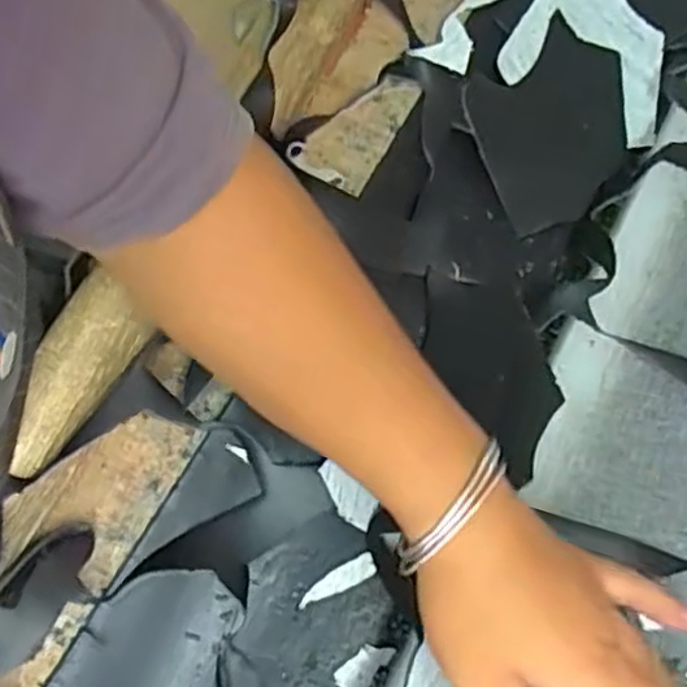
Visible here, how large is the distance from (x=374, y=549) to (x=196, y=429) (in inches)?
4.45

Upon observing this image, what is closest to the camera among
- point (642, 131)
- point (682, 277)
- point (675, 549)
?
point (675, 549)

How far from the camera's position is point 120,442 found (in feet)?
1.382

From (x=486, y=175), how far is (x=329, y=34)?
127 millimetres

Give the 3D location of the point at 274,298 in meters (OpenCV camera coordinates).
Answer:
(-0.029, -0.019, 0.328)

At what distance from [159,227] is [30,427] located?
13.6 centimetres

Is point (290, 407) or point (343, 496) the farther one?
point (343, 496)

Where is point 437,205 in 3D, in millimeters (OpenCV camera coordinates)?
(57, -83, 479)

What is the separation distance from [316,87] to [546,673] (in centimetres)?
33.4

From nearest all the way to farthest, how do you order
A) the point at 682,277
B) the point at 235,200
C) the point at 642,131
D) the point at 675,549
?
the point at 235,200 → the point at 675,549 → the point at 682,277 → the point at 642,131

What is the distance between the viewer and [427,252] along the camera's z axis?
46.9 cm

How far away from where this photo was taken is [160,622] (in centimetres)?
40.3

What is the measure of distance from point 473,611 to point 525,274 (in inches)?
8.47

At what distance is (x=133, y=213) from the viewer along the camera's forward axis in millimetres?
311

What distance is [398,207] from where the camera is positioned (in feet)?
1.559

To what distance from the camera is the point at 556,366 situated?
42.2 centimetres

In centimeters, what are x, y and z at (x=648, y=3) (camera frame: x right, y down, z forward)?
(19.6, -21.8, 50.6)

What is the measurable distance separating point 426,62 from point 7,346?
0.316 m

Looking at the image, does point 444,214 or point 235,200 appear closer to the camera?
point 235,200

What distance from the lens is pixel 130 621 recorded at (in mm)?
397

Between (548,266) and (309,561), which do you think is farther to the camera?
(548,266)

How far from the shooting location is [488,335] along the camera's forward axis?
17.28 inches

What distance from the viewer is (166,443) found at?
1.388ft
